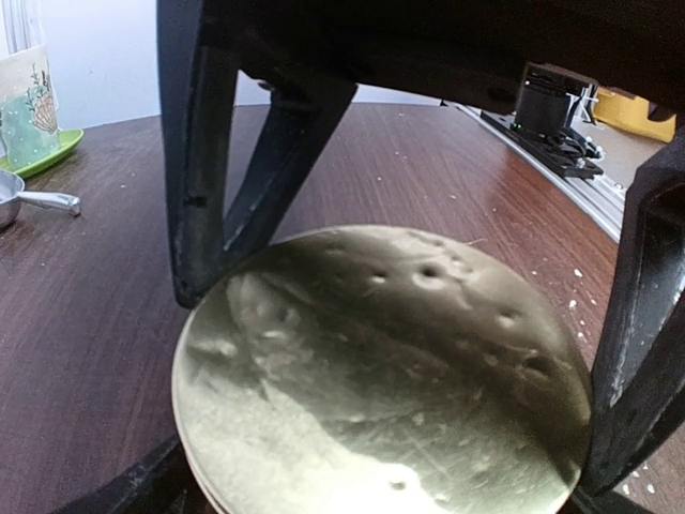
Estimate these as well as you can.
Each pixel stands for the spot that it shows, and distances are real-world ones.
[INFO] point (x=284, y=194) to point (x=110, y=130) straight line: 47.9 cm.
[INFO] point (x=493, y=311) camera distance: 7.2 cm.
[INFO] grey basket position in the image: No grey basket in view.
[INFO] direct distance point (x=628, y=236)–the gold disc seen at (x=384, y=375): 6.4 cm.
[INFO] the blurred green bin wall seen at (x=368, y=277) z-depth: Not visible.
